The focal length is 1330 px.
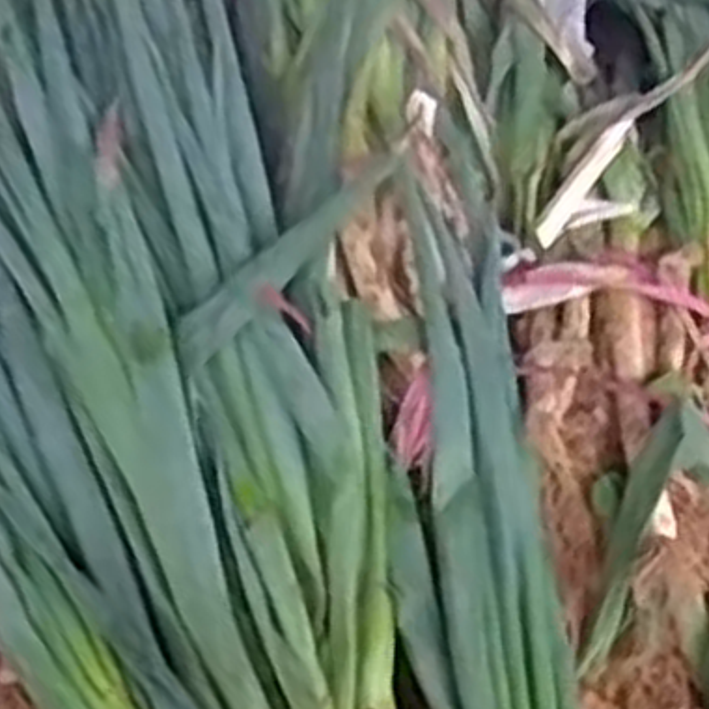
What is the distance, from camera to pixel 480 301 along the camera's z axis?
41.79 inches

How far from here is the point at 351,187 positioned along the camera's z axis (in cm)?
112.3

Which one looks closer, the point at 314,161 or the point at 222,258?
the point at 222,258

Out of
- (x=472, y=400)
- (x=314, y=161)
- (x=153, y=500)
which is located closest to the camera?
(x=153, y=500)

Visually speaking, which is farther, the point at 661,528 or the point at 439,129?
the point at 439,129

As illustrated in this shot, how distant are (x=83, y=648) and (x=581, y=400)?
433 mm

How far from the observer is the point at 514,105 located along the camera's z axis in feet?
4.399

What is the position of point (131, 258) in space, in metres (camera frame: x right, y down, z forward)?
(-0.157, -0.066, 0.984)

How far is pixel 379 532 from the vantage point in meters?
0.923

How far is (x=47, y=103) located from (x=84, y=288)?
6.69 inches

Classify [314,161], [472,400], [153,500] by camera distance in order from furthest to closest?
[314,161], [472,400], [153,500]

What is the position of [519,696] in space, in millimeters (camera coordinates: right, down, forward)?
(116, 242, 916)

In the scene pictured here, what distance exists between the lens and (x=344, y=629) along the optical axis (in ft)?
2.949

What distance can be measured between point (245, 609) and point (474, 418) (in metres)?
0.240

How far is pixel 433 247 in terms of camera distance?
3.544ft

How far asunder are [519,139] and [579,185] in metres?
0.072

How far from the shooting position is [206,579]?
2.875 feet

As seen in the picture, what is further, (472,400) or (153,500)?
(472,400)

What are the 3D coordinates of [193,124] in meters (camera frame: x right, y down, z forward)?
(-0.124, -0.177, 1.094)

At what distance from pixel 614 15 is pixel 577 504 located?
0.604 meters

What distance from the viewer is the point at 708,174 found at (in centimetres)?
123.1

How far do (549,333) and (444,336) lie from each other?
0.118 meters

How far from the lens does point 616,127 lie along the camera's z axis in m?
1.306
